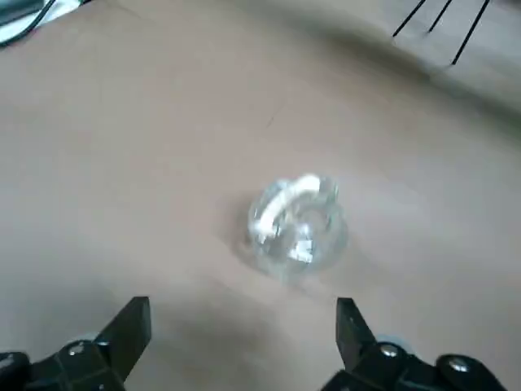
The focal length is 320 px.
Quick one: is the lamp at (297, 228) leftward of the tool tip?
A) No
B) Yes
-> A
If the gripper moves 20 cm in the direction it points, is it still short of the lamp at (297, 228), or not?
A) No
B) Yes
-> A
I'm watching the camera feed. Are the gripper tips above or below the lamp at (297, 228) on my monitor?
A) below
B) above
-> A
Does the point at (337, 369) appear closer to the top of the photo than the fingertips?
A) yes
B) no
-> B
